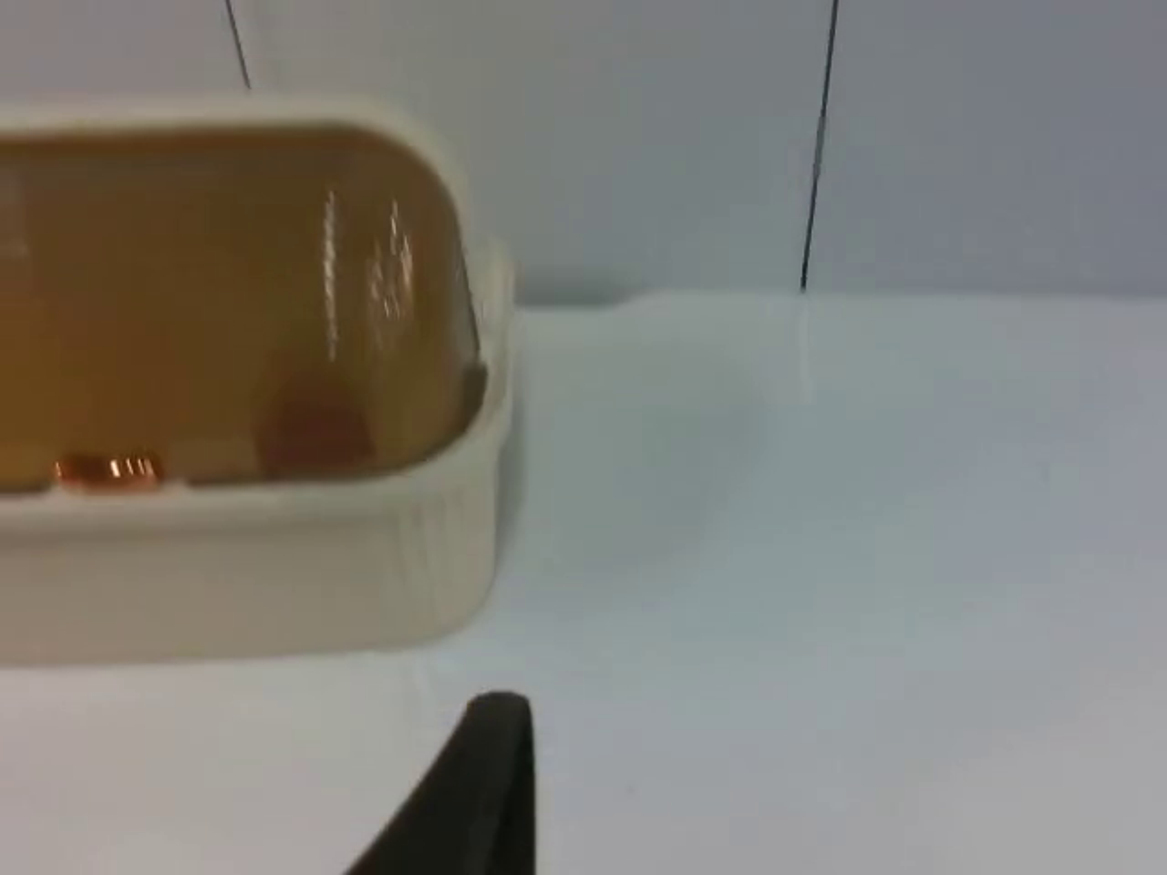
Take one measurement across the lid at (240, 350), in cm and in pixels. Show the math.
Real span ≈ 16.6 cm
Opposite edges: (237, 127), (242, 482)
Span in pixels = sqrt((242 - 237)^2 + (482 - 127)^2) = 355 px
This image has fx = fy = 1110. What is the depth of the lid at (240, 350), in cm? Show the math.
Distance from the camera = focal length * real span / span in pixels = 1110 * 16.6 / 355 = 51.9 cm
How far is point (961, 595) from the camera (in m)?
0.611
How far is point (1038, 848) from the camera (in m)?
0.491
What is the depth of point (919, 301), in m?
0.847
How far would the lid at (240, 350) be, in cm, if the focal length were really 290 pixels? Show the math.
Distance from the camera = focal length * real span / span in pixels = 290 * 16.6 / 355 = 13.6 cm
